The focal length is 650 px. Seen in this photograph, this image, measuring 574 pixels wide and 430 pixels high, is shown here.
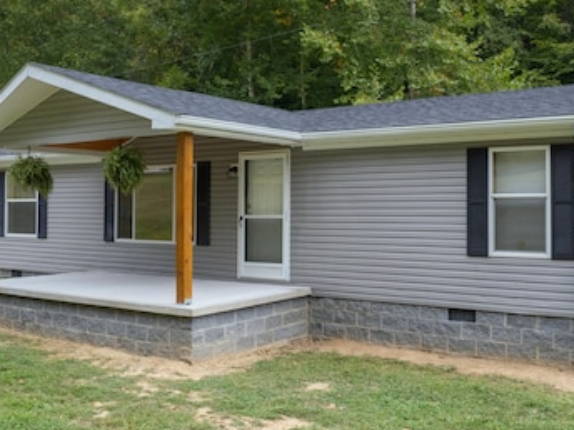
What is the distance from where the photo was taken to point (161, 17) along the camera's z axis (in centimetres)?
2025

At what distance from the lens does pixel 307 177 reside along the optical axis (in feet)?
27.0

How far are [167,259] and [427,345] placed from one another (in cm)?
429

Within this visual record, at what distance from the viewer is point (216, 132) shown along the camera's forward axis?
7.07 meters

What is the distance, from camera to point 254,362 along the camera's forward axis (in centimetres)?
690

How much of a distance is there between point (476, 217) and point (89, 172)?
680 centimetres

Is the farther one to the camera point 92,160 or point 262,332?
point 92,160

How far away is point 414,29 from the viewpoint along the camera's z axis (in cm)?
1535

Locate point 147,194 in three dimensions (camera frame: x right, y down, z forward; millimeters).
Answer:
(-2108, -329, 10099)

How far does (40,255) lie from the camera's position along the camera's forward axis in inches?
473

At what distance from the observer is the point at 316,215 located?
321 inches

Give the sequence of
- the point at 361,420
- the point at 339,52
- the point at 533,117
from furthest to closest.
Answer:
the point at 339,52, the point at 533,117, the point at 361,420

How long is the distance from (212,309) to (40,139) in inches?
137

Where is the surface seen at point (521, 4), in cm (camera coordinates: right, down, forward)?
(629, -566, 1662)

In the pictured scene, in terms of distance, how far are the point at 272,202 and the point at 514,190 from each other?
320cm

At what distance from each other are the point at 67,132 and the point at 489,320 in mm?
5493

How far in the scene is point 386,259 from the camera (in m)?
7.60

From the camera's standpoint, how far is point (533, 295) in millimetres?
6624

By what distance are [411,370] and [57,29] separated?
21.2 meters

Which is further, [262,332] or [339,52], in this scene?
[339,52]

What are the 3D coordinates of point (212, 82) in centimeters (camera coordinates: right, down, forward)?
(-215, -389, 1900)

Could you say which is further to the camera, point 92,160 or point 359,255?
point 92,160

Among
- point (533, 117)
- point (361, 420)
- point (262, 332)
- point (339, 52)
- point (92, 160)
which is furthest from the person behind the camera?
point (339, 52)
